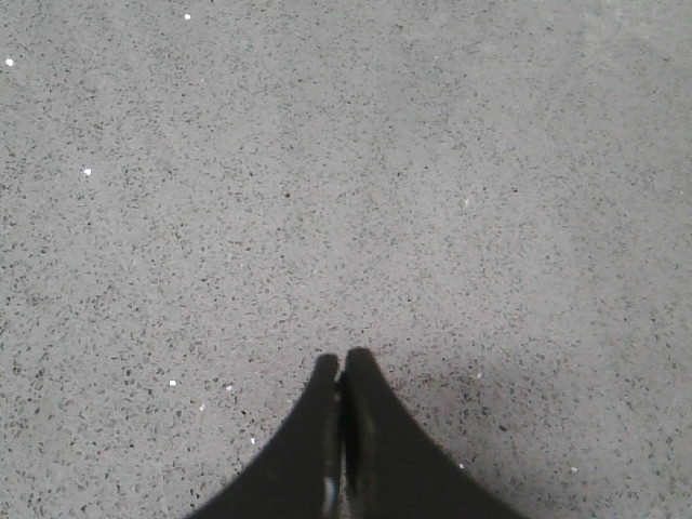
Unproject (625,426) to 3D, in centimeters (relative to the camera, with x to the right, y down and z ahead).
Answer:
(15.1, 9.6, 28.7)

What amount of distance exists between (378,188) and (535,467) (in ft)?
0.59

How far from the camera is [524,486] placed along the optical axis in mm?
267

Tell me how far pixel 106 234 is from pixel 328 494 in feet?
0.90

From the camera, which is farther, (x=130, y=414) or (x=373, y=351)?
(x=373, y=351)

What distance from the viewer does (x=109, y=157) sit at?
1.070ft

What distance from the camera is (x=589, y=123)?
38.7 cm

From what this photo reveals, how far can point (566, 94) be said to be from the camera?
0.40 meters

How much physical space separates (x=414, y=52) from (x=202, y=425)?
0.973 ft

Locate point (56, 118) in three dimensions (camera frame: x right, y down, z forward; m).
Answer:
(-0.178, -0.080, 0.335)

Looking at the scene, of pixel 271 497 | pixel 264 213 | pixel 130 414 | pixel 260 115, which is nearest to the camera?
pixel 271 497

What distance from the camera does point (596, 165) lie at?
36.9 centimetres

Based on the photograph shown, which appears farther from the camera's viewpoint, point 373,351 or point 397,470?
point 373,351

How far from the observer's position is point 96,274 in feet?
0.95

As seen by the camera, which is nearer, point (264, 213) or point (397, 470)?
point (397, 470)

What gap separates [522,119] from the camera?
381 mm

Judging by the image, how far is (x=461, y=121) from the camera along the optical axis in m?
0.37

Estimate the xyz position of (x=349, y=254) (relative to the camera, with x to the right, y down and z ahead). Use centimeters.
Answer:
(0.4, 0.5, 31.4)

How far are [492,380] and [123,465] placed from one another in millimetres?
190

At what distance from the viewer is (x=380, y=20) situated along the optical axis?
1.350 feet

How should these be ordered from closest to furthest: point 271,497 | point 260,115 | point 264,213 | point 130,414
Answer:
point 271,497, point 130,414, point 264,213, point 260,115

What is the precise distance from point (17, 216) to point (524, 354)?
294 mm

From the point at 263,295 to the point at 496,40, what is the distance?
276mm
